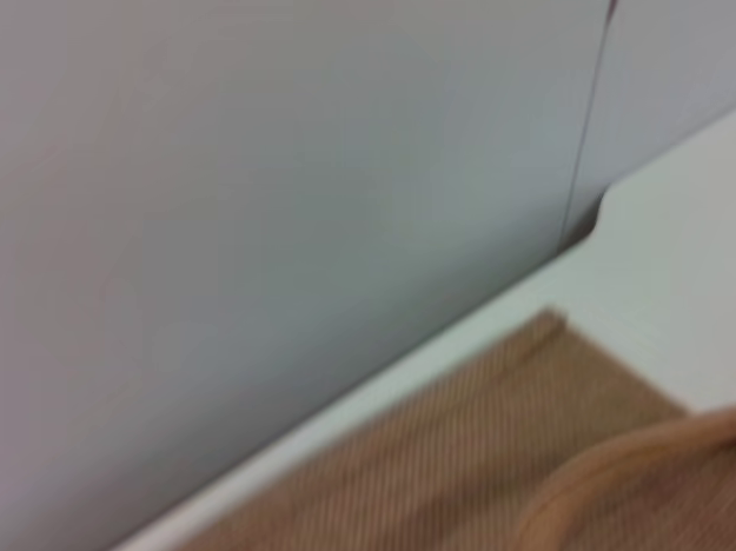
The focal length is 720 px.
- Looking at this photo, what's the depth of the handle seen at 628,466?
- Approximately 300 mm
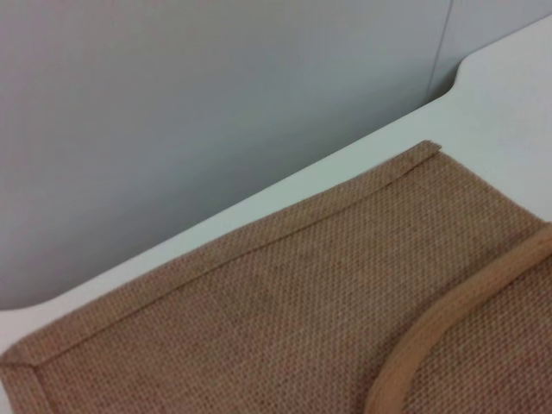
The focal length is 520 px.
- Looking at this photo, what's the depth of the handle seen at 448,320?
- Approximately 247 mm
